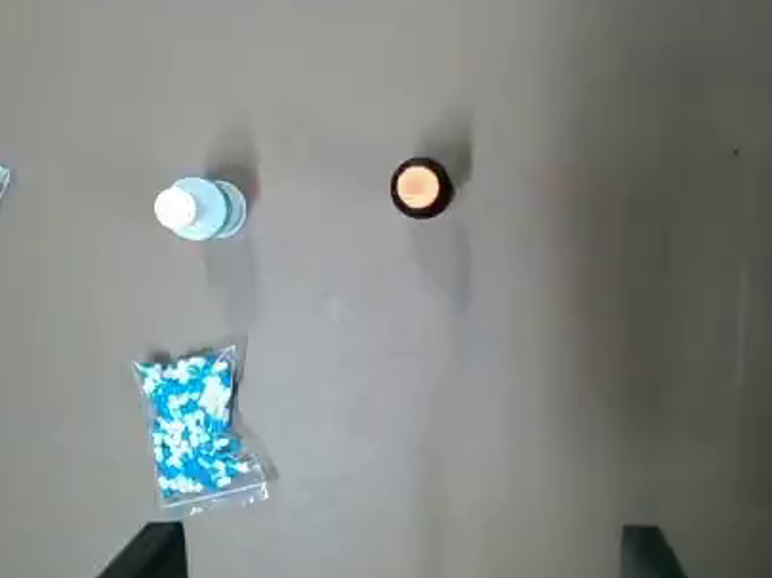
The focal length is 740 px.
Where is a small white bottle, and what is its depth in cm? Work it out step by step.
Location: (197, 208)
Opposite edges: (201, 178), (201, 239)
Span in pixels = 239 - 178 = 61 px
True span ≈ 4.4 cm
Distance from the camera = focal length · true span / span in pixels = 740 · 4.4 / 61 = 53.4 cm
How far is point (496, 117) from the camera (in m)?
0.596
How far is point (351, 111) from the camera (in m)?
0.598
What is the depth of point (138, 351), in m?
0.623
